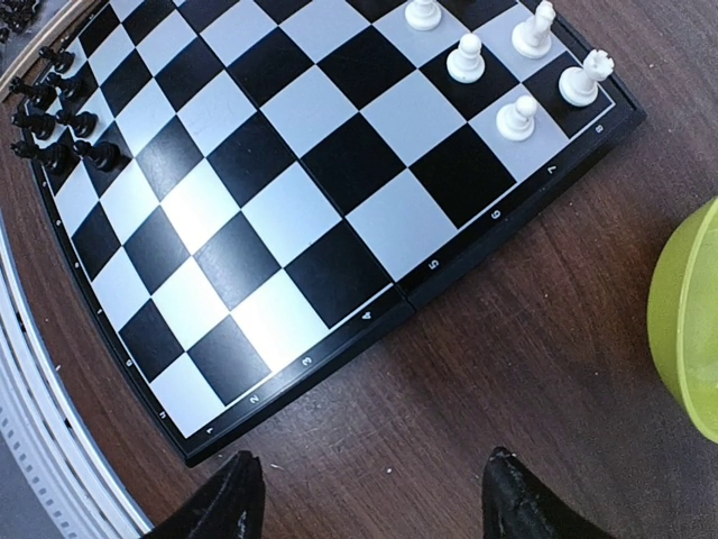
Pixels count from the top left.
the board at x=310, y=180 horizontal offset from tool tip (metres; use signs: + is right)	-0.024
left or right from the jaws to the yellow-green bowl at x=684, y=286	right
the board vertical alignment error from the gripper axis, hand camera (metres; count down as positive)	-0.059
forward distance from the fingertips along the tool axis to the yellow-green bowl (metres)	0.026
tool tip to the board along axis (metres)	0.090
